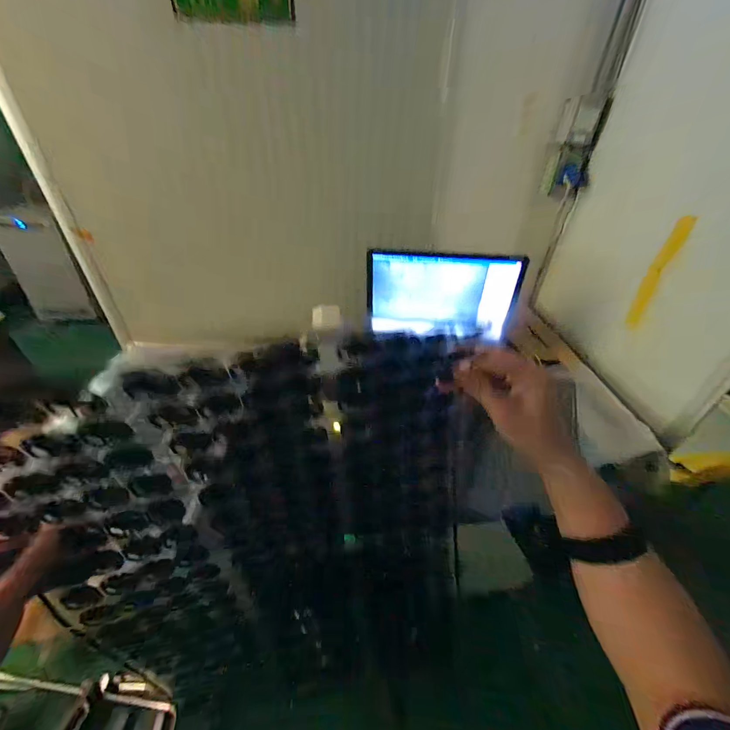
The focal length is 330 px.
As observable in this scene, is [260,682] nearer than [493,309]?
Yes

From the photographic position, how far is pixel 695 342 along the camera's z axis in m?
0.871

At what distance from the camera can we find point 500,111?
1.175m

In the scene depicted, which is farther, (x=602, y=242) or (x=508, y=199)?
(x=508, y=199)

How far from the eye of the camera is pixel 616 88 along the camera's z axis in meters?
1.042

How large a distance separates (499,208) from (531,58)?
44.5 centimetres

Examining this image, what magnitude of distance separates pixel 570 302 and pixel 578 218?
0.314 m

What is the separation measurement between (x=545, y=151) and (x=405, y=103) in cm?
52.5

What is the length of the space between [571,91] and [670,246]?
0.580 meters

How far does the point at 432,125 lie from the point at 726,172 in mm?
794

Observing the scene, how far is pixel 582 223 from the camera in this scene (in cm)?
122.0

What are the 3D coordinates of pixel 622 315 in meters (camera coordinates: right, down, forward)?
(0.859, -0.165, 1.096)

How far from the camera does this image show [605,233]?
3.711 ft

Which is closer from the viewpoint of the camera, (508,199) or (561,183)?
(561,183)

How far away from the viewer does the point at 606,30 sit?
0.940m

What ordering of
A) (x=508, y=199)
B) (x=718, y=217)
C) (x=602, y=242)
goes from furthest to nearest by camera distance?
(x=508, y=199), (x=602, y=242), (x=718, y=217)

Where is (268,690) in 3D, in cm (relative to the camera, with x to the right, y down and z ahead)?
(-10.5, 35.8, 36.0)

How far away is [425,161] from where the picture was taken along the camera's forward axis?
1.170m

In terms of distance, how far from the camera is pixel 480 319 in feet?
3.414

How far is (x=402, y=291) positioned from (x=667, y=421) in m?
0.864

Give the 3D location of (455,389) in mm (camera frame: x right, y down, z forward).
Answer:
(88, 24, 322)

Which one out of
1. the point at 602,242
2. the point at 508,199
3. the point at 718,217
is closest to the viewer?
the point at 718,217

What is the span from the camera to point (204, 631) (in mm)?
364
